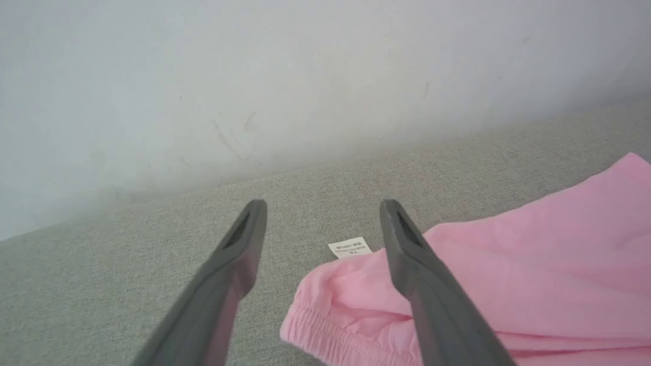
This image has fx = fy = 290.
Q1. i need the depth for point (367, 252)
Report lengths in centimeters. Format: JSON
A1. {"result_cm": 21.8}

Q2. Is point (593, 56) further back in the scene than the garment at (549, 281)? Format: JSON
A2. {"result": true}

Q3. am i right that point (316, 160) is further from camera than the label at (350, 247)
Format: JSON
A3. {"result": true}

